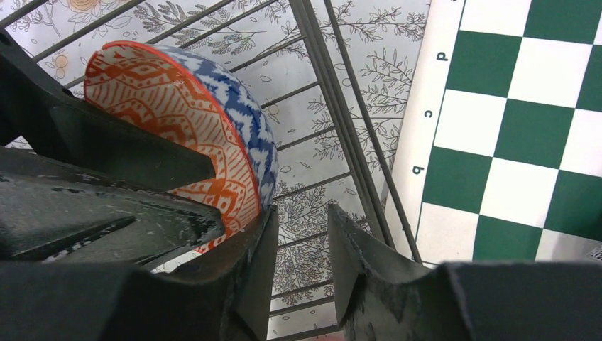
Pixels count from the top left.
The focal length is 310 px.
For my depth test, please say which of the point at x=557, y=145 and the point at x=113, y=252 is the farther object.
The point at x=557, y=145.

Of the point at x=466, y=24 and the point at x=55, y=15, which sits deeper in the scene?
The point at x=55, y=15.

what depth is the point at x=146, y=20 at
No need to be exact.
About 24 cm.

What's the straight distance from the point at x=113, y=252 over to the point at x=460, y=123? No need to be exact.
About 20 cm.

